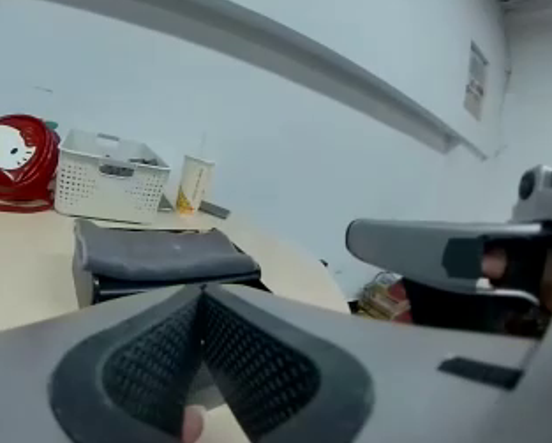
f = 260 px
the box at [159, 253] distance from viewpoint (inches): 13.1
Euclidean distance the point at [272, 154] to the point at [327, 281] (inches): 29.8
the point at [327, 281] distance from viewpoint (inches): 25.4
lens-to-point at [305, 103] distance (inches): 48.2
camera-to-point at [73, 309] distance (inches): 10.6
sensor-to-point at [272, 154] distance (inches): 48.9
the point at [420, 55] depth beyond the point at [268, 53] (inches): 12.3
